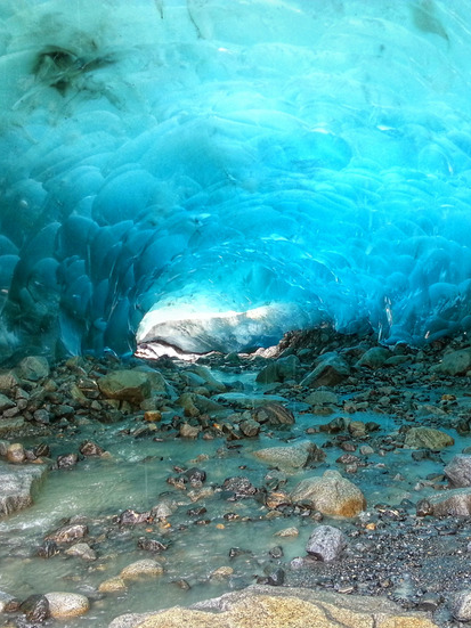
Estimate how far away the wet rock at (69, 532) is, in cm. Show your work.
Edges: (47, 540), (87, 526)
Actual size: about 22.6 cm
Size in pixels = sqrt((87 - 47)^2 + (540 - 526)^2) = 42 px
Focal length: about 710 px
Depth = focal length * actual size / size in pixels = 710 * 22.6 / 42 = 382.0 cm
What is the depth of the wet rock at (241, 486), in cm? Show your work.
Edges: (223, 481), (257, 492)
Actual size: about 22.7 cm
Size in pixels = sqrt((257 - 223)^2 + (492 - 481)^2) = 36 px
Depth = focal length * actual size / size in pixels = 710 * 22.7 / 36 = 447.7 cm
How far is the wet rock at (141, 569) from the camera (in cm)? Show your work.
Edges: (118, 575), (163, 567)
Actual size: about 21.6 cm
Size in pixels = sqrt((163 - 118)^2 + (575 - 567)^2) = 46 px
Depth = focal length * actual size / size in pixels = 710 * 21.6 / 46 = 333.4 cm
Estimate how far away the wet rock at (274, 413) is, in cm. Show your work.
Edges: (255, 412), (295, 422)
Actual size: about 39.0 cm
Size in pixels = sqrt((295 - 255)^2 + (422 - 412)^2) = 41 px
Depth = focal length * actual size / size in pixels = 710 * 39.0 / 41 = 675.4 cm
